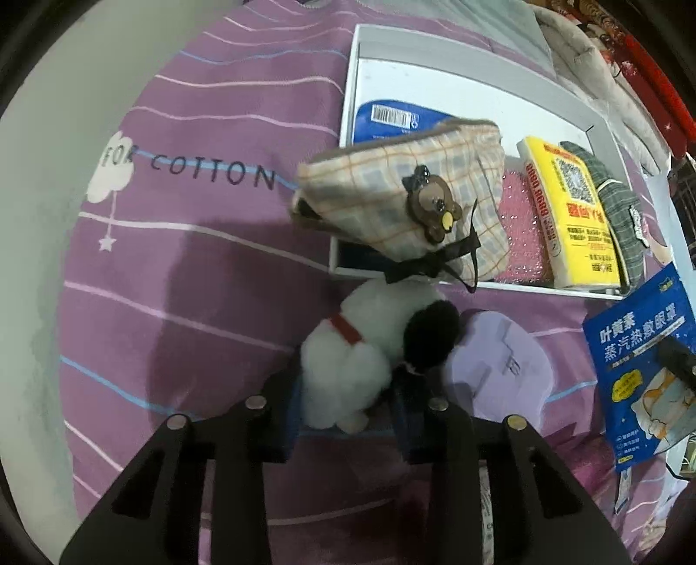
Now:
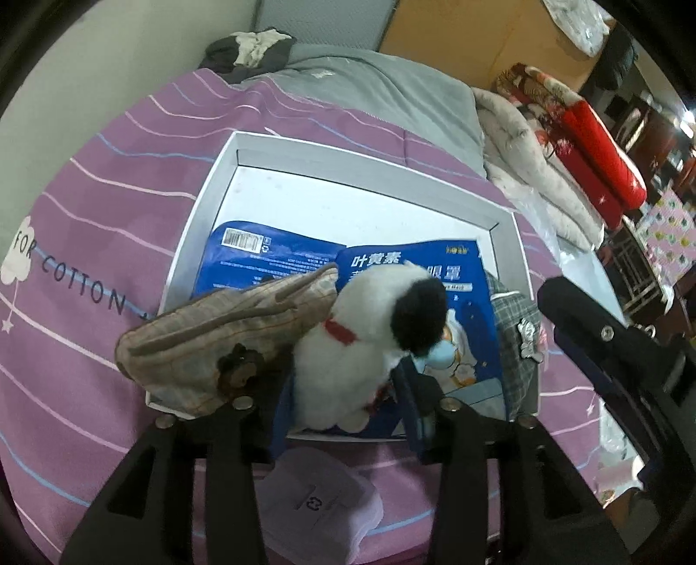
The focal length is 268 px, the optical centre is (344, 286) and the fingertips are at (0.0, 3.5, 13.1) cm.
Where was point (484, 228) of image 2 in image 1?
[581, 129]
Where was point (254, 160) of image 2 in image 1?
[375, 52]
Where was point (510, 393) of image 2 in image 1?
[628, 268]
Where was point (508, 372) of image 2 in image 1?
[623, 250]
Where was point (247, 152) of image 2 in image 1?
[369, 44]
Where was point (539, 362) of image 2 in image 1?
[646, 246]
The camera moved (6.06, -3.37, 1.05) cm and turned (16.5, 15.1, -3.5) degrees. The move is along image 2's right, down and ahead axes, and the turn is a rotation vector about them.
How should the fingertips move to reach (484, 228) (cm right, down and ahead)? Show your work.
Same point in image 1: (581, 129)
Lens distortion: too large to triangulate
Estimated depth ≈ 24.8 cm
Right of the camera ≈ 14.6 cm
Down from the camera ≈ -6.0 cm
From the fingertips = (right, down, depth) - fingertips = (14.6, -6.0, 24.8) - (0.0, 3.5, 13.1) = (14.6, -9.5, 11.7) cm
Would the fingertips close on that exact spot? no
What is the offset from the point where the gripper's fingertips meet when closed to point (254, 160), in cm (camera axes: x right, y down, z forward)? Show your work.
Same point in image 1: (375, 52)
Lens distortion: too large to triangulate
Estimated depth ≈ 19.0 cm
Right of the camera ≈ -7.3 cm
Down from the camera ≈ -10.2 cm
From the fingertips = (right, down, depth) - fingertips = (-7.3, -10.2, 19.0) - (0.0, 3.5, 13.1) = (-7.3, -13.7, 5.9) cm
Would the fingertips close on that exact spot? no
